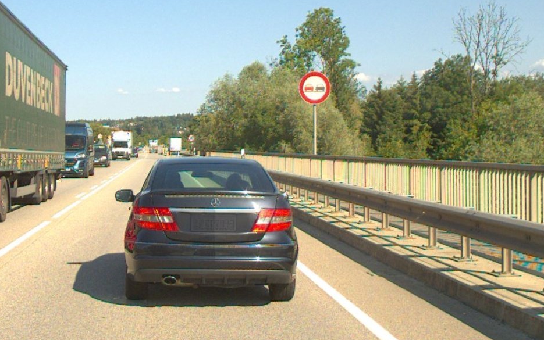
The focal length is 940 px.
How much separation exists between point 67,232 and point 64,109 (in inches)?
515

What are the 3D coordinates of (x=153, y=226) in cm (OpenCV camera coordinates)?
(-104, 48, 826)

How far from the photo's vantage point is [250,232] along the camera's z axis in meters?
8.39

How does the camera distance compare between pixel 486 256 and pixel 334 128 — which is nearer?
pixel 486 256

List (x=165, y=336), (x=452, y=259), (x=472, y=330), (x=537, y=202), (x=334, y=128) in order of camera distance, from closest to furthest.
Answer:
1. (x=165, y=336)
2. (x=472, y=330)
3. (x=452, y=259)
4. (x=537, y=202)
5. (x=334, y=128)

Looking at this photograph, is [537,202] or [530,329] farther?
[537,202]

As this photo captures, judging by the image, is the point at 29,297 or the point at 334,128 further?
the point at 334,128

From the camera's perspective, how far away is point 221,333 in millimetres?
7667

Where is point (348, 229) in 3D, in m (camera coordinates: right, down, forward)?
(1.25, 0.93, 15.68)

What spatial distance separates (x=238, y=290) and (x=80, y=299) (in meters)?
1.92

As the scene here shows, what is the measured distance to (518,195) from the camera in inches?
510

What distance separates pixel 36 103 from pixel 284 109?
2273 inches

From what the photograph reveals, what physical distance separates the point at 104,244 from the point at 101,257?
1742 mm

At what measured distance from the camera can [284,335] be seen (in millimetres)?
7796

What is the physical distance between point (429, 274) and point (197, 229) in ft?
12.4

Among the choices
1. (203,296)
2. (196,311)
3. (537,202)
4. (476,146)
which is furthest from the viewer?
(476,146)

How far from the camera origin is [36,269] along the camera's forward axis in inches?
450

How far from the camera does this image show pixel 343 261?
41.7 feet

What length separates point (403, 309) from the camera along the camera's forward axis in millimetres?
9022

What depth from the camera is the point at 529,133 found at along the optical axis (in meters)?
51.3

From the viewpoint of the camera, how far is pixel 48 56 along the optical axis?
2454cm

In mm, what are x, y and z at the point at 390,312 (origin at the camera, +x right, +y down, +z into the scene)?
(1083, 1258, 8887)

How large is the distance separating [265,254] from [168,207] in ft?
3.02
